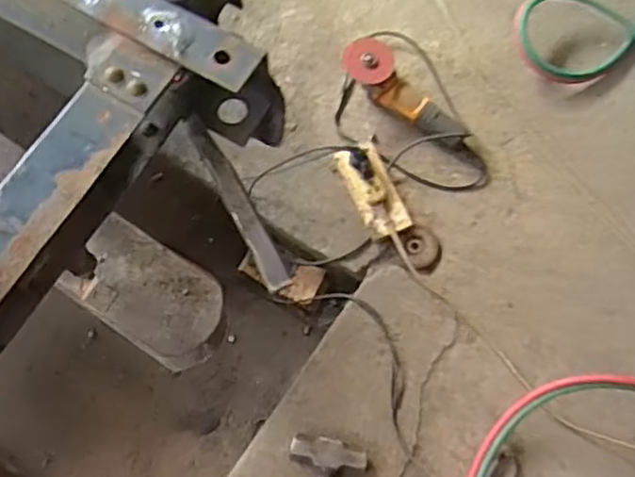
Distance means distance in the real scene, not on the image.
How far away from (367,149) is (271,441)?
57.1cm

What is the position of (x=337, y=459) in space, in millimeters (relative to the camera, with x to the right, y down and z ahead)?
(33, 365, 1111)

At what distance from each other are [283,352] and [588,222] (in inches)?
25.88

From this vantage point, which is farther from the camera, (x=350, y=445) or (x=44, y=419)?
(x=44, y=419)

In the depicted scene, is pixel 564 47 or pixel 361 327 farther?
pixel 564 47

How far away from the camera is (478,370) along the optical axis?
122.6 cm

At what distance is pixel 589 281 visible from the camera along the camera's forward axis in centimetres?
129.6

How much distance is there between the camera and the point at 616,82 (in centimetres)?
140.7

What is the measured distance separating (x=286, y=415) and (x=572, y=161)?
2.476 feet

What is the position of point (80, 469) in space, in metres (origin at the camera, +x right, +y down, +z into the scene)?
(-0.446, 0.435, 1.266)

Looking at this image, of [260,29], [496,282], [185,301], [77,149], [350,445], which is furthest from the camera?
[260,29]

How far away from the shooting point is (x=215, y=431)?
128.5cm

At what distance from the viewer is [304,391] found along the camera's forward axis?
119.3cm

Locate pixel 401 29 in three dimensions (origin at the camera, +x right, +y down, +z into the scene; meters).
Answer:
(0.182, -0.450, 1.452)

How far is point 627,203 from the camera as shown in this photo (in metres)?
1.344

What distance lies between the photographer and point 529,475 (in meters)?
1.181

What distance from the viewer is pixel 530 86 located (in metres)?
1.395

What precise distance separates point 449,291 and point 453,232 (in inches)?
4.71

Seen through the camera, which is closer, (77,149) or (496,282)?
(77,149)

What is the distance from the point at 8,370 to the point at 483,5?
1.233m

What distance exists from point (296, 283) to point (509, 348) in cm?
42.3

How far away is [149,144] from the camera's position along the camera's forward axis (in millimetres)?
623

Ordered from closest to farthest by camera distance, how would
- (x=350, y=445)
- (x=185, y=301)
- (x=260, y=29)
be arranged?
(x=185, y=301), (x=350, y=445), (x=260, y=29)
